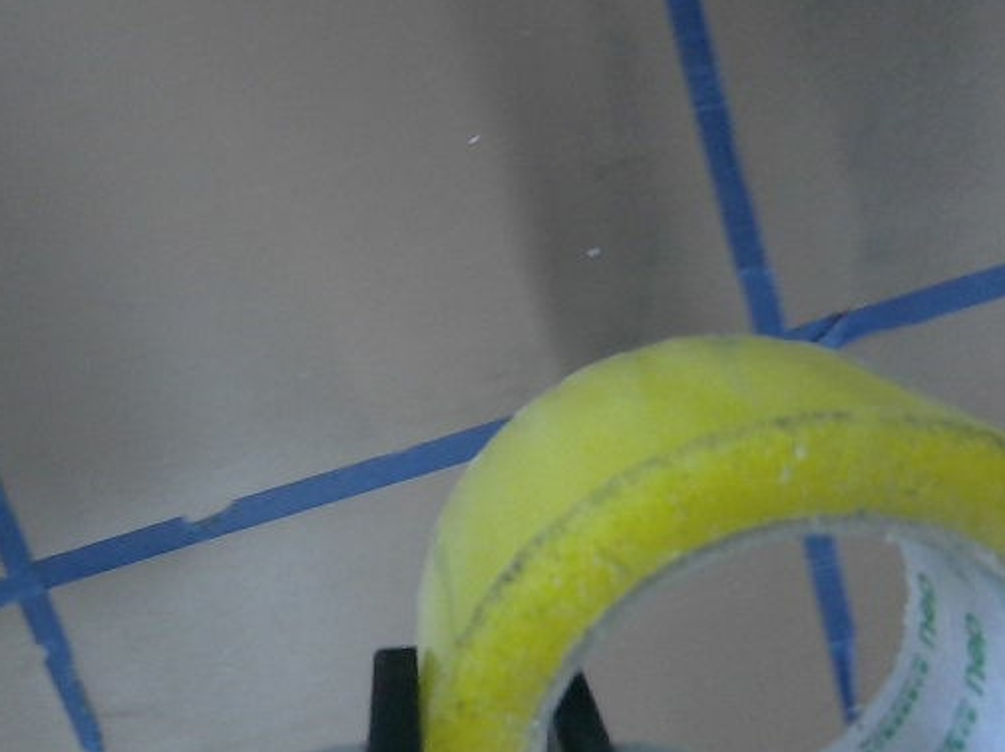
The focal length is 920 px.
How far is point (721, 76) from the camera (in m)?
0.27
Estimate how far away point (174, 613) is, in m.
0.29
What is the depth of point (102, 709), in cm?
29.7
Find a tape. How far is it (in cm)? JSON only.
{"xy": [677, 448], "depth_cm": 11.0}
